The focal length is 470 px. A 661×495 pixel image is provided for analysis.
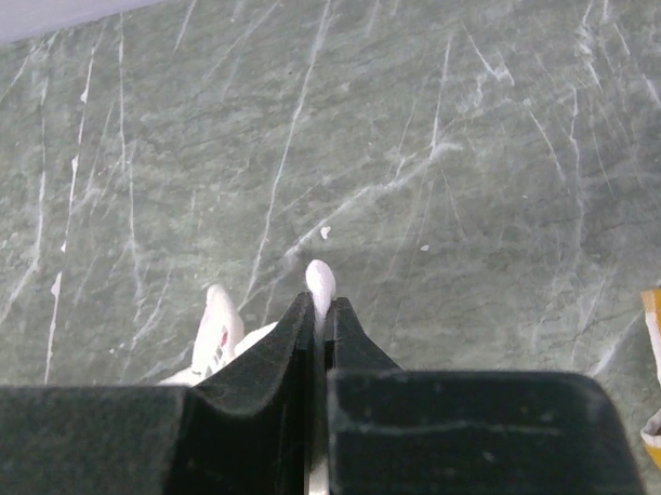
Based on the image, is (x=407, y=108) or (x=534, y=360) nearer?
(x=534, y=360)

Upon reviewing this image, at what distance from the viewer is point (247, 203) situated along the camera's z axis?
1.261 ft

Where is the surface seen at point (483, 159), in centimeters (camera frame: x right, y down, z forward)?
(10.8, -6.2, 32.8)

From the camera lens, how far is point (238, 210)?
0.386 meters

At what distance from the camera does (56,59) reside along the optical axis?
504 millimetres

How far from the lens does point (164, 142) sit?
0.428 meters

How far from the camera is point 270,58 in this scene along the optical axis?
16.13 inches

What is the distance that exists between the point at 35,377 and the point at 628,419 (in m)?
0.460

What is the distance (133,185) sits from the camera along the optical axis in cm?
42.9

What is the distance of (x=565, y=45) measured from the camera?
327 millimetres

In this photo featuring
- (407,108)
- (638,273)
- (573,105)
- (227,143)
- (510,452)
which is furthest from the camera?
(227,143)

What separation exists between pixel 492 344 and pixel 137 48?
428mm

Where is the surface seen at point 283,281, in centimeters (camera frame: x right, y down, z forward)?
(-3.5, 2.6, 35.8)

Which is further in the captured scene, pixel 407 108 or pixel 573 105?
pixel 407 108

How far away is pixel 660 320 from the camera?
0.862 ft

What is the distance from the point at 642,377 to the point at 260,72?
1.192 feet

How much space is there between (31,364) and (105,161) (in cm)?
19.5

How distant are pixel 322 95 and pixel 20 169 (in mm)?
330

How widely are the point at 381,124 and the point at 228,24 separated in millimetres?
189

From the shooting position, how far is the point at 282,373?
83 mm

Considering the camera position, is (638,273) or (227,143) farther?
(227,143)

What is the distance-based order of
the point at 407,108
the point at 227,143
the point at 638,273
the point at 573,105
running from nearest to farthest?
the point at 638,273
the point at 573,105
the point at 407,108
the point at 227,143

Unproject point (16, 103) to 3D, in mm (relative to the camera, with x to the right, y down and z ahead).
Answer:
(-337, -155, 509)
